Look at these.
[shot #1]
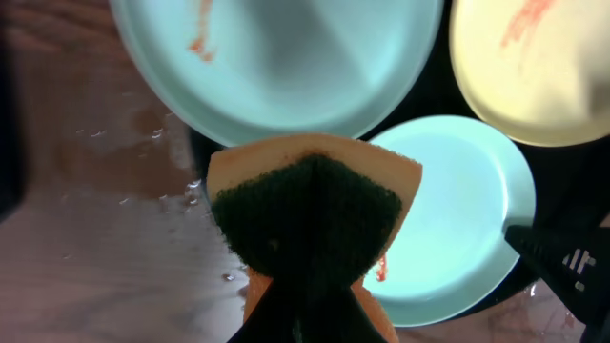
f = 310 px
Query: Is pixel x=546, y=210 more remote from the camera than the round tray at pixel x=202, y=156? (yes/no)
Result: Yes.
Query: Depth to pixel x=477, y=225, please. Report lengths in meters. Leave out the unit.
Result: 0.275
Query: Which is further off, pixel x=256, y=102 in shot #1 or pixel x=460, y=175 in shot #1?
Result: pixel x=460, y=175 in shot #1
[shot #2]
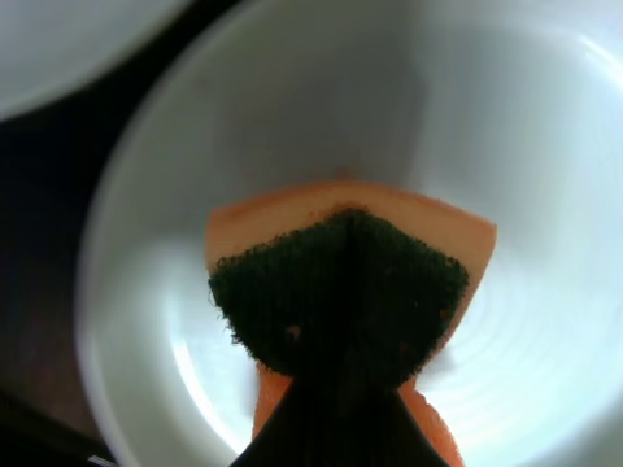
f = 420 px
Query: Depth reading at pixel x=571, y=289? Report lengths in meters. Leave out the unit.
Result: 0.129
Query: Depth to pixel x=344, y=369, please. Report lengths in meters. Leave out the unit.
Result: 0.073
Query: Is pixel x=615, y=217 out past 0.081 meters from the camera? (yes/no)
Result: Yes.
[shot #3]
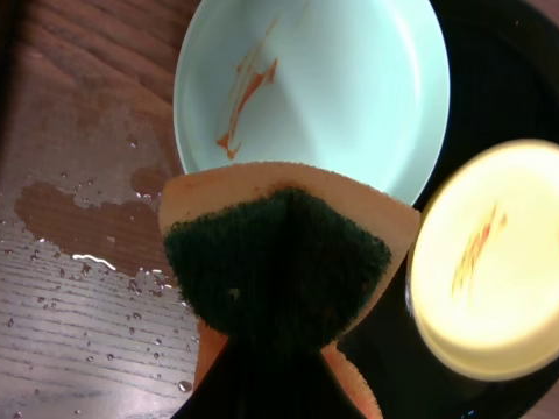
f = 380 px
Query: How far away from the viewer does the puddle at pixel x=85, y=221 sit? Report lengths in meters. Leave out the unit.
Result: 0.223
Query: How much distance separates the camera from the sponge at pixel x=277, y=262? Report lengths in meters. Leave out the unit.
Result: 0.072
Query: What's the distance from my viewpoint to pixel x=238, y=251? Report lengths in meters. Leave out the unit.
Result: 0.070
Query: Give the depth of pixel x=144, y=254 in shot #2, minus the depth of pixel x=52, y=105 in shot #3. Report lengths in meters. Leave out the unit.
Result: -0.101
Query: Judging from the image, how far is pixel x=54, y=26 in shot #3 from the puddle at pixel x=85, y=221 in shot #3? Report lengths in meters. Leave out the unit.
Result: 0.111
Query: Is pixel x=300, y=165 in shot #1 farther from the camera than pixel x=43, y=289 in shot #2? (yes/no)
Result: No.
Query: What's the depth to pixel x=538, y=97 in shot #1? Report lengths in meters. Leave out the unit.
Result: 0.239
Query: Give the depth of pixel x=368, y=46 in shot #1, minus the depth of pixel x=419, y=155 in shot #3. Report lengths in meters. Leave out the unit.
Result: -0.058
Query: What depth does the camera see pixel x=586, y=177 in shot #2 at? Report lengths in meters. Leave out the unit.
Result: 0.118
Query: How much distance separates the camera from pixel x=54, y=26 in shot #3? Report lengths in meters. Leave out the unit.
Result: 0.205
